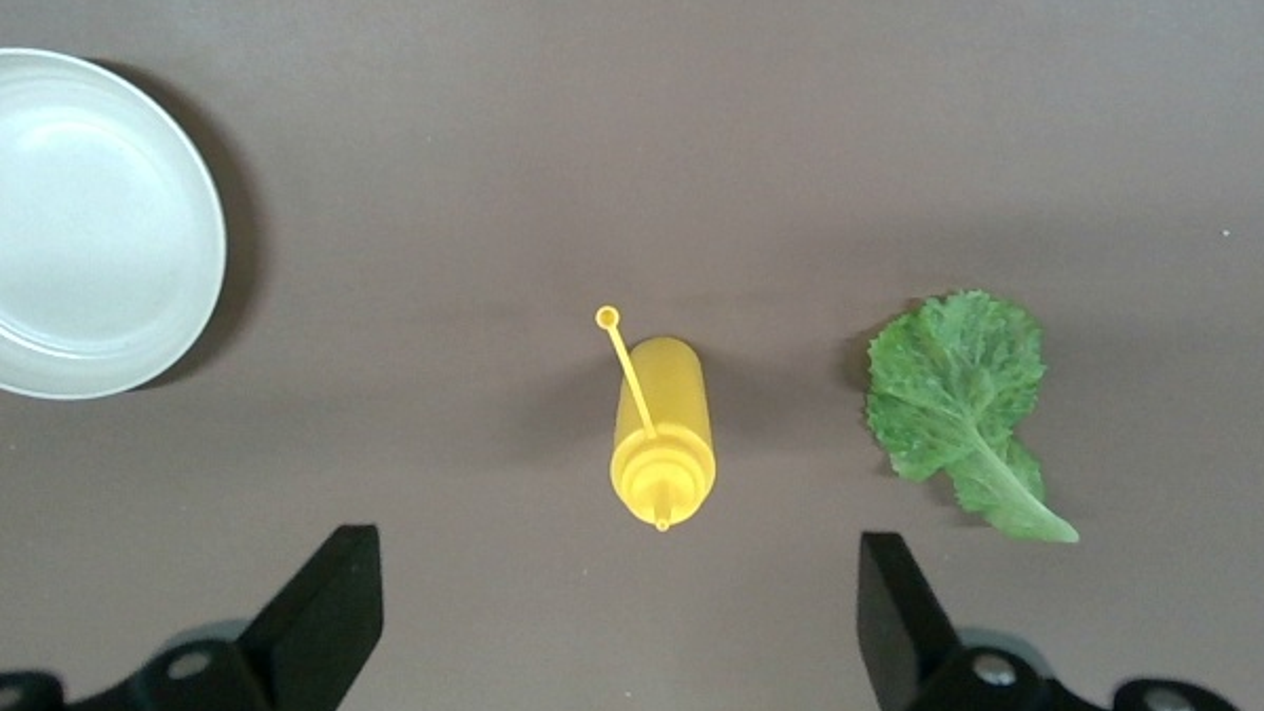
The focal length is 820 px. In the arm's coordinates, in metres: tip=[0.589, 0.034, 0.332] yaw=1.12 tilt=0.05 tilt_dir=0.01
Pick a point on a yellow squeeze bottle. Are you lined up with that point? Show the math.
Yellow squeeze bottle: at (661, 435)
Going straight down, the gripper lands at: (644, 263)
Gap right in the picture ≈ 0.008 m
Gap up in the picture ≈ -0.055 m
Picture right, in the arm's axes = (cos(yaw), sin(yaw)) = (cos(1.12), sin(1.12)) = (0.436, 0.900)
Picture up, in the arm's axes = (-sin(yaw), cos(yaw)) = (-0.900, 0.436)
Move = gap right * picture right + gap up * picture up = 0.008 * (0.436, 0.900) + (-0.055) * (-0.900, 0.436) = (0.053, -0.017) m
New position = tip + move = (0.589, 0.034) + (0.053, -0.017) = (0.642, 0.017) m
Length of the move = sqrt(0.053^2 + (-0.017)^2) = 0.056 m
Lined up (within 0.02 m)? 0.056 >= 0.02, so no
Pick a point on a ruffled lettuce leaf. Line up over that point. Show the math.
Ruffled lettuce leaf: at (963, 401)
Going straight down, the gripper lands at: (644, 263)
Gap right in the picture ≈ 0.189 m
Gap up in the picture ≈ -0.084 m
Picture right, in the arm's axes = (cos(yaw), sin(yaw)) = (cos(1.12), sin(1.12)) = (0.436, 0.900)
Picture up, in the arm's axes = (-sin(yaw), cos(yaw)) = (-0.900, 0.436)
Move = gap right * picture right + gap up * picture up = 0.189 * (0.436, 0.900) + (-0.084) * (-0.900, 0.436) = (0.158, 0.133) m
New position = tip + move = (0.589, 0.034) + (0.158, 0.133) = (0.747, 0.167) m
Length of the move = sqrt(0.158^2 + 0.133^2) = 0.207 m
Lined up already (within 0.02 m)? 0.207 >= 0.02, so no
